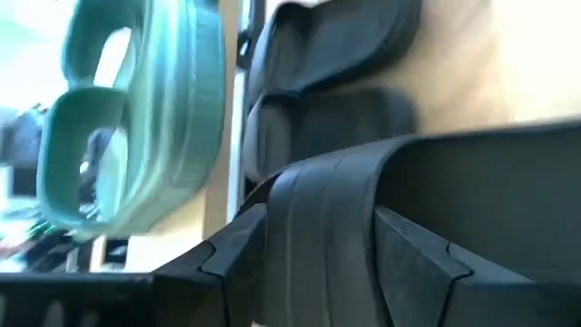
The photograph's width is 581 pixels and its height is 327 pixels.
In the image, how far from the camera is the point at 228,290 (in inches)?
2.32

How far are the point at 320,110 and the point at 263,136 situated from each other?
62mm

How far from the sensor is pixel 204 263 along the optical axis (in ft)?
0.202

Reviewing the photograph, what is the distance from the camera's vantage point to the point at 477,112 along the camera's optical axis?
185 millimetres

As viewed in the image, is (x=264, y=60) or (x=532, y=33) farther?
(x=264, y=60)

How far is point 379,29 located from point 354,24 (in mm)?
33

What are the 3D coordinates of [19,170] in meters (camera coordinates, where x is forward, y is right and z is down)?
(2.367, -2.228, 0.030)

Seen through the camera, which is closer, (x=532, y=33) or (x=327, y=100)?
(x=532, y=33)

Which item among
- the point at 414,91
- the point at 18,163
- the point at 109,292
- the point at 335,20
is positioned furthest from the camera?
the point at 18,163

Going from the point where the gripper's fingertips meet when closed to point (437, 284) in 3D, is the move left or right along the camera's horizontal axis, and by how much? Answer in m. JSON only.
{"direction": "right", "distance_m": 0.021}

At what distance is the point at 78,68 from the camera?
8.73 inches

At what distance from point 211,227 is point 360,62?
0.173m

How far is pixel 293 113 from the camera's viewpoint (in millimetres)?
297

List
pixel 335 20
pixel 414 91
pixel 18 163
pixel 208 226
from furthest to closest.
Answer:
1. pixel 18 163
2. pixel 335 20
3. pixel 414 91
4. pixel 208 226

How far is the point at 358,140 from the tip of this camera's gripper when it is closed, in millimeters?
136

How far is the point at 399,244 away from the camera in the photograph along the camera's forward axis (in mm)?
78

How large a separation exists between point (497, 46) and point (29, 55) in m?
3.829

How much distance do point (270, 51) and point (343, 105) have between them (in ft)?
0.318

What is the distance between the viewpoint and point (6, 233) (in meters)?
2.433

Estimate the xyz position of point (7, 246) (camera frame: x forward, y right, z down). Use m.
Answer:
(2.416, -2.368, 0.663)

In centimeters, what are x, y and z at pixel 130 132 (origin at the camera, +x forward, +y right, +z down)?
(20.4, -11.4, -2.4)

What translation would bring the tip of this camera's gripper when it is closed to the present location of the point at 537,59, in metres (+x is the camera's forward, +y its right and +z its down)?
(0.053, 0.127, -0.079)

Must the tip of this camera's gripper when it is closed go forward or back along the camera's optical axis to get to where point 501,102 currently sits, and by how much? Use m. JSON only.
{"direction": "forward", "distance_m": 0.065}

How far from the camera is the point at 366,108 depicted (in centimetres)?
23.1

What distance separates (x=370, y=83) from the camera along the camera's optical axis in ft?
0.790

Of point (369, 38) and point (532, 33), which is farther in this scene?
point (369, 38)

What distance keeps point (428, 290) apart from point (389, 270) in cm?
2.0
